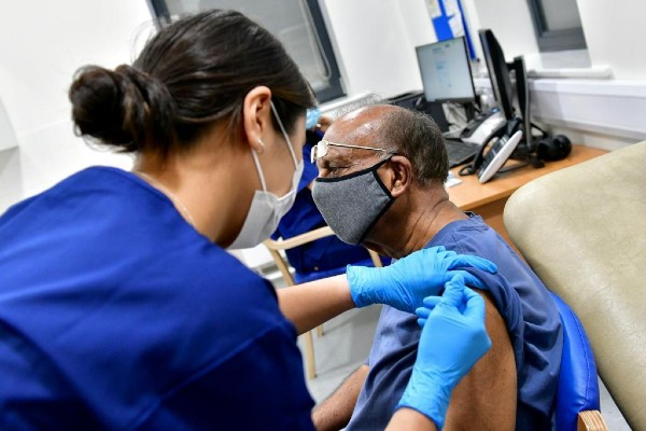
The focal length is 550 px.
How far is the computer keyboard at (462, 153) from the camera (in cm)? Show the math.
Edge pixels: (445, 147), (480, 147)
Real span parallel to the image plane: about 16.4 cm
Span in pixels = 480 - 445 = 35 px
Distance from the camera = focal length * real span / span in pixels = 550 * 16.4 / 35 = 257.7 cm
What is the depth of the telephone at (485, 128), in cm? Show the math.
Edge pixels: (464, 142), (499, 108)
Real span parallel to the image plane: about 24.3 cm
Span in pixels = sqrt((499 - 464)^2 + (142 - 108)^2) = 49 px
Distance from the camera = focal length * real span / span in pixels = 550 * 24.3 / 49 = 272.8 cm
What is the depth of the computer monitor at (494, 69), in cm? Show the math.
Edge pixels: (487, 28), (509, 120)
Real span parallel to the image plane: about 41.4 cm
Span in pixels = sqrt((509 - 487)^2 + (120 - 28)^2) = 95 px
Distance from the camera = focal length * real span / span in pixels = 550 * 41.4 / 95 = 239.7 cm
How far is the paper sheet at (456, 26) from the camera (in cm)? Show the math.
Edge pixels: (453, 14), (459, 36)
Real span parallel to the image plane: about 13.2 cm
Span in pixels = sqrt((459 - 453)^2 + (36 - 14)^2) = 23 px
Distance from the camera = focal length * real span / span in pixels = 550 * 13.2 / 23 = 315.7 cm
